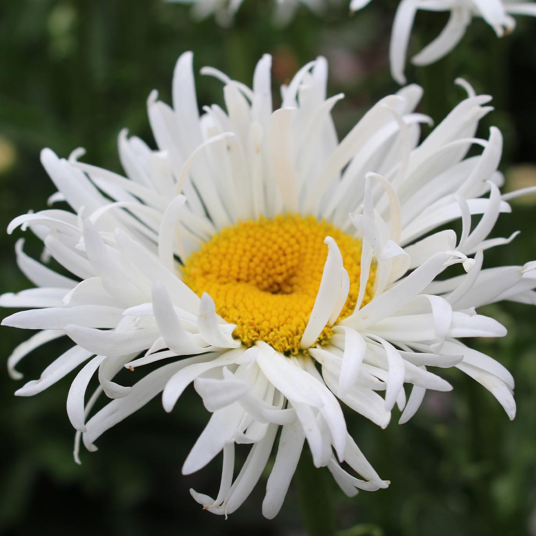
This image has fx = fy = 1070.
the white petal at [283, 469] camera distance: 0.164 m
